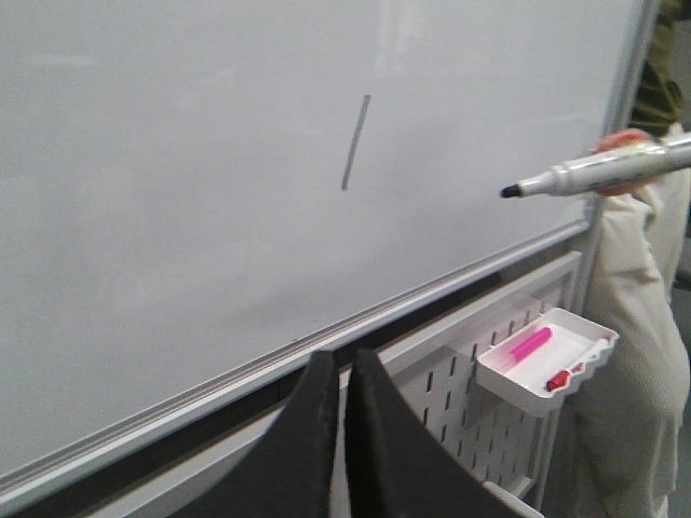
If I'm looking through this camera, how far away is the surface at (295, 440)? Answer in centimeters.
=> 8
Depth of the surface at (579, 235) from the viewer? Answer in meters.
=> 0.72
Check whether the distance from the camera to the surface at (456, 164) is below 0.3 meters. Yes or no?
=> No
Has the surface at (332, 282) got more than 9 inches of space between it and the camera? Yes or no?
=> Yes
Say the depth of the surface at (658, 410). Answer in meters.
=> 0.79
